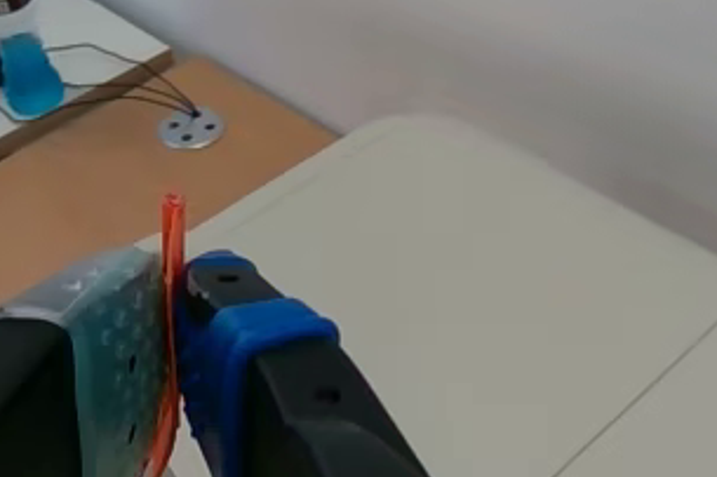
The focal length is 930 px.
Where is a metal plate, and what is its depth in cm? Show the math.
Pixel: (182, 130)
Edges: (161, 136), (224, 123)
Apparent size = sqrt((224 - 161)^2 + (136 - 123)^2) = 64 px
Physical size ≈ 7.2 cm
Distance = focal length * physical size / apparent size = 930 * 7.2 / 64 = 104.6 cm
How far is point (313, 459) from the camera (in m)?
0.08
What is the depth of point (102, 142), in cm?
105.0
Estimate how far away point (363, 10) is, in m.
0.88
